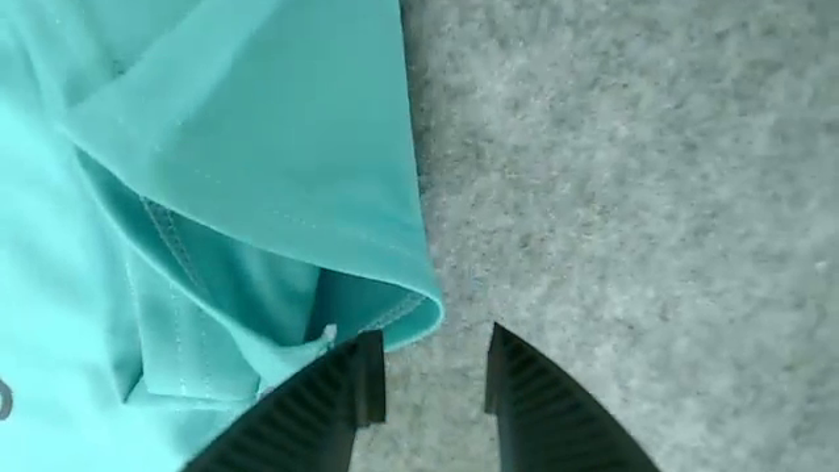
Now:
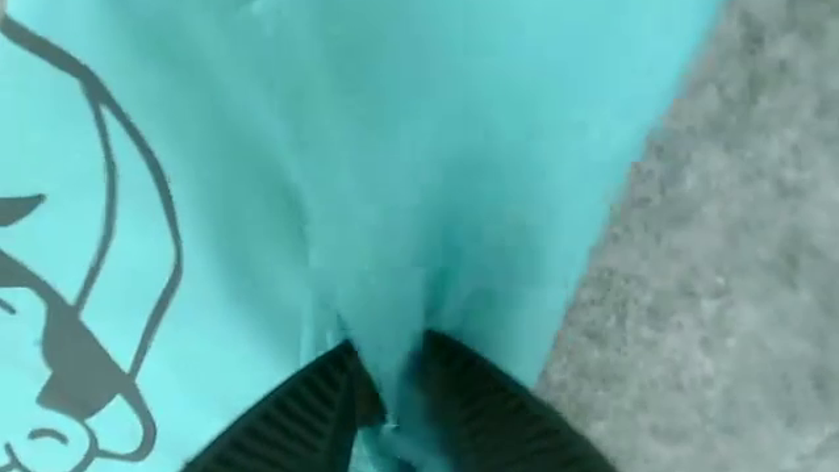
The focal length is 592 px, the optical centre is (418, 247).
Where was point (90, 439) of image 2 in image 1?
out of view
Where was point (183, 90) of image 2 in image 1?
out of view
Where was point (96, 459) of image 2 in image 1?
out of view
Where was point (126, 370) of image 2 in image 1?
out of view
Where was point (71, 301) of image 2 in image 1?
out of view
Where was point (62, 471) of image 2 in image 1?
out of view
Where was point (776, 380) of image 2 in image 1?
[492, 249]
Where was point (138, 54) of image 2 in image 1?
out of view
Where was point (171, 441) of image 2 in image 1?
[22, 390]
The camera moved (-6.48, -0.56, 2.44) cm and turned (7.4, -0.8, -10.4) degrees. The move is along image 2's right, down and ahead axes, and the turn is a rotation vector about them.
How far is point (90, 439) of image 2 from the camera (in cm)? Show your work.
Match in image 1: out of view, so can't triangulate
Depth by eye ~ 16.1 cm
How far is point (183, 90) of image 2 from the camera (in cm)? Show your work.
Match in image 1: out of view, so can't triangulate
Depth by eye ~ 13.0 cm
